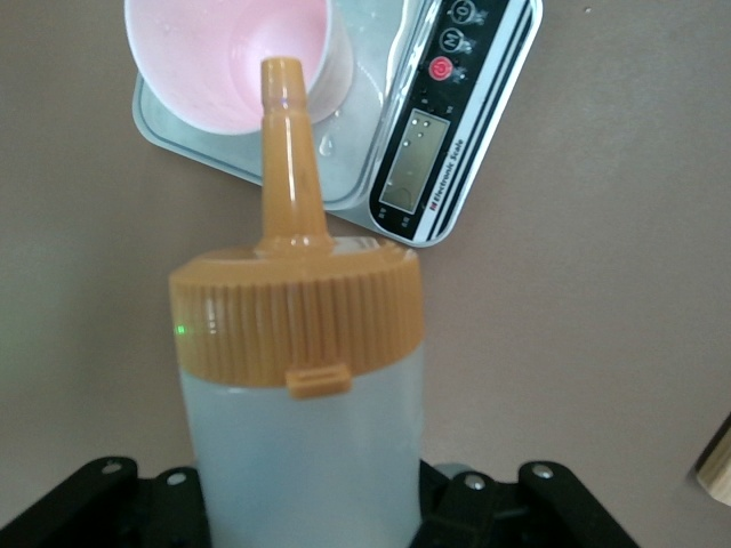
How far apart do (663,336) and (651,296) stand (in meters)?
0.026

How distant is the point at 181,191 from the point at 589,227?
0.866 feet

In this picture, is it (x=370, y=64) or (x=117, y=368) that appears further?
(x=117, y=368)

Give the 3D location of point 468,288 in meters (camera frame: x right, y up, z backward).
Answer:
(0.063, -0.008, -0.279)

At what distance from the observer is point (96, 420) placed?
36.6 centimetres

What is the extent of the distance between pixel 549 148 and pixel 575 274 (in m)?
0.076

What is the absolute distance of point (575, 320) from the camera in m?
0.271

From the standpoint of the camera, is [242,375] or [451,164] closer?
[242,375]

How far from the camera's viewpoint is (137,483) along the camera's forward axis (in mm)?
107

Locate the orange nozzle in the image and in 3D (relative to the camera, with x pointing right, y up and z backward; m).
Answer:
(283,137), at (-0.037, 0.061, -0.195)

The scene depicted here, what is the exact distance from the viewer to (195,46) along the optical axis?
18.2 centimetres

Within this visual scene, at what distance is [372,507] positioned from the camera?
9.0 cm

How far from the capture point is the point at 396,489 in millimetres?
102

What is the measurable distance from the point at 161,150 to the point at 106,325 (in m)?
0.146

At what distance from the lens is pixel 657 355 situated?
26.6cm

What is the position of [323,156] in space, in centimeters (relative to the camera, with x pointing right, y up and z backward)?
(-2.4, 6.5, -24.1)

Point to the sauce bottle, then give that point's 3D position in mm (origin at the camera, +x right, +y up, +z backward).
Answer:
(302,422), at (-12, -26, -77)

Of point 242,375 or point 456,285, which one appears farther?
point 456,285

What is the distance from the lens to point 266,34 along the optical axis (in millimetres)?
226

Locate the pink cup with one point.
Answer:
(217, 58)
